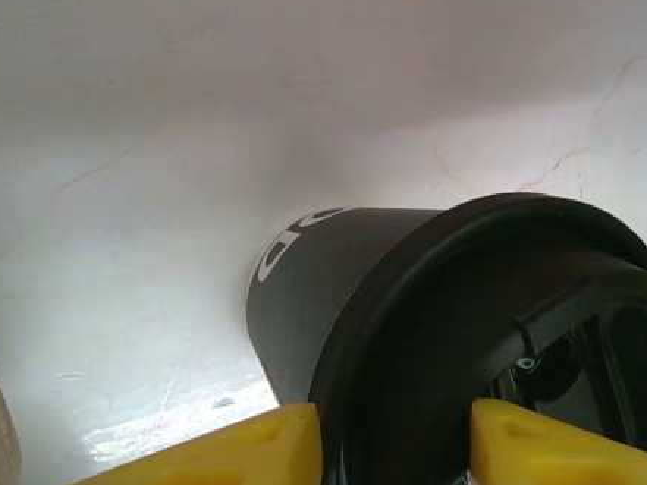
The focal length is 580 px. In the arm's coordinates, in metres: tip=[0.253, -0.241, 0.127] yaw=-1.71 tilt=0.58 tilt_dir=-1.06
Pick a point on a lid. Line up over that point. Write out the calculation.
Lid: at (496, 306)
Where the gripper would land: (388, 430)
Gap right in the image ≈ 0.016 m
Gap up in the image ≈ 0.019 m
Image right, in the arm's axes = (cos(yaw), sin(yaw)) = (cos(-1.71), sin(-1.71)) = (-0.139, -0.990)
Image up, in the arm's axes = (-sin(yaw), cos(yaw)) = (0.990, -0.139)
Move = gap right × image right + gap up × image up = 0.016 × (-0.139, -0.990) + 0.019 × (0.990, -0.139) = (0.017, -0.018) m
Goal = tip + move = (0.253, -0.241) + (0.017, -0.018) = (0.270, -0.259) m
Distance to move = √(0.017² + (-0.018)²) = 0.025 m
Already lined up (within 0.02 m)? 0.025 ≥ 0.02, so no
